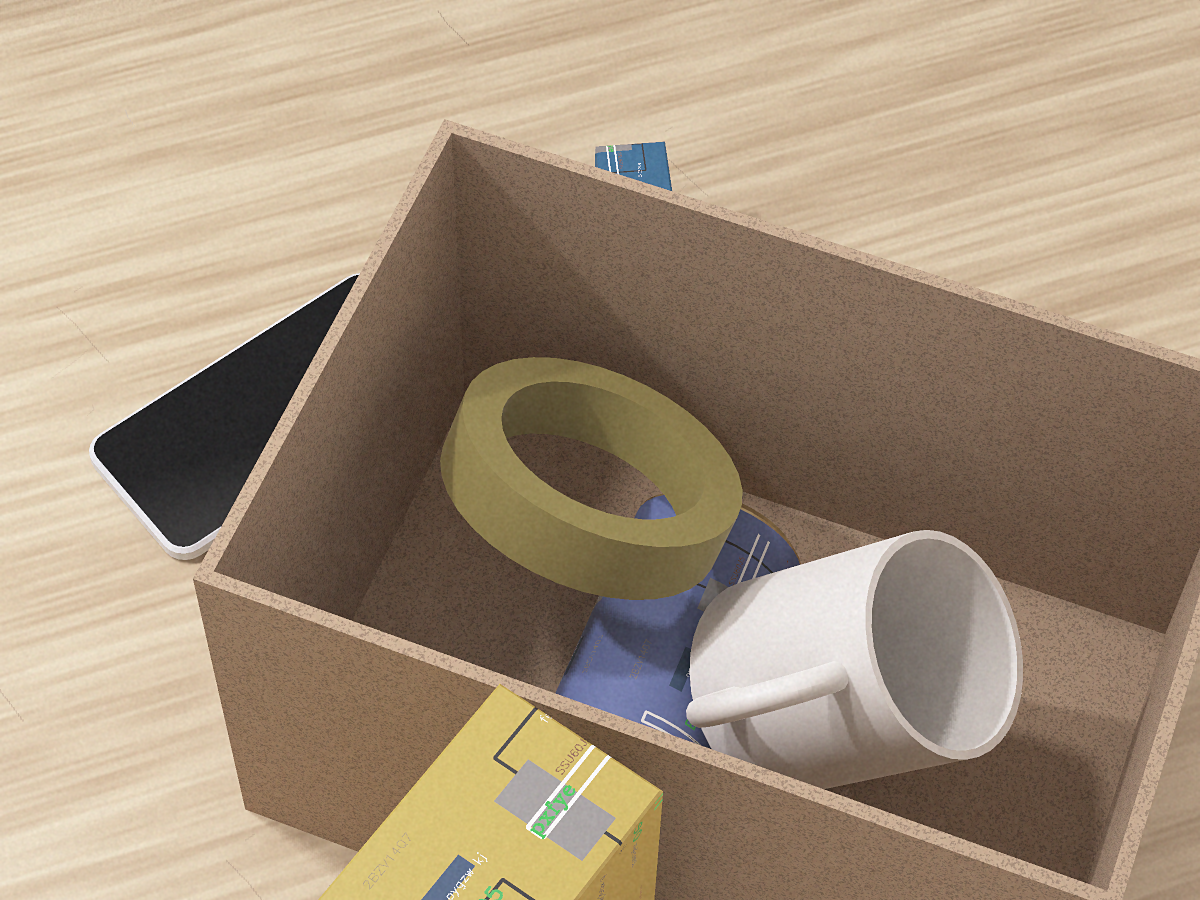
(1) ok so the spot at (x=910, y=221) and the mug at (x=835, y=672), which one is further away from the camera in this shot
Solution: spot at (x=910, y=221)
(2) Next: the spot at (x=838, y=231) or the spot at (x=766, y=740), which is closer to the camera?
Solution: spot at (x=766, y=740)
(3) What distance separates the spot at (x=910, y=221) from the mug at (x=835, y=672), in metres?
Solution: 0.314
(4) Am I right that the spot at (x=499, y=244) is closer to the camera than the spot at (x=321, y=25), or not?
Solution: Yes
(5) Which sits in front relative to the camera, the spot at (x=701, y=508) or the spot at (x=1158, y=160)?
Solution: spot at (x=701, y=508)
